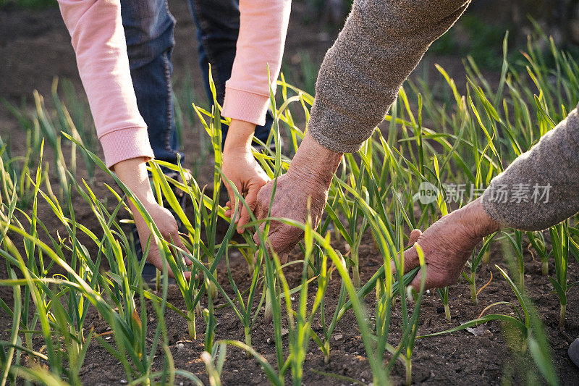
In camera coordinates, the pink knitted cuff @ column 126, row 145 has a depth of 122.4 centimetres.
